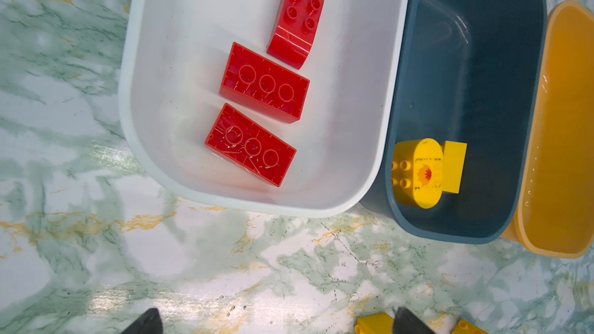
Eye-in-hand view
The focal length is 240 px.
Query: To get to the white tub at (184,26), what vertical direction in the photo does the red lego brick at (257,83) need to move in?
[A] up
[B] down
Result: [A] up
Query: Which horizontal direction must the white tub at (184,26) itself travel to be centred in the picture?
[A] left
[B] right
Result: [B] right
